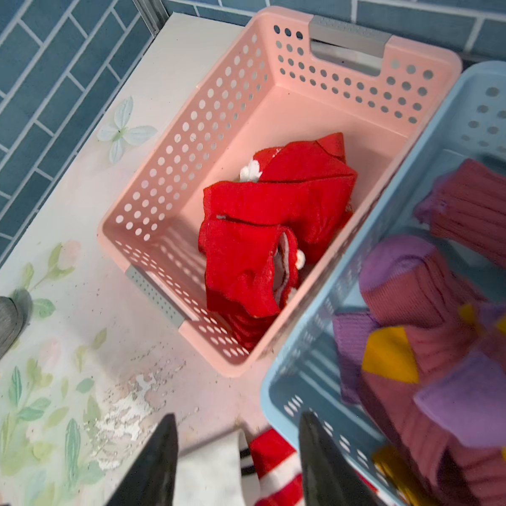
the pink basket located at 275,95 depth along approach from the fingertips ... 35.8cm.
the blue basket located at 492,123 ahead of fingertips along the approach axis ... 19.6cm.
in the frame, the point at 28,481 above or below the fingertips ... Below.
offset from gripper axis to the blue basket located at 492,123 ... Right 21.4cm; up 7.9cm.
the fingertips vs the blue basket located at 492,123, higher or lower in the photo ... Lower.
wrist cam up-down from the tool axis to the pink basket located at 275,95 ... Up 10.3cm.
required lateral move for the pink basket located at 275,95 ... Right.
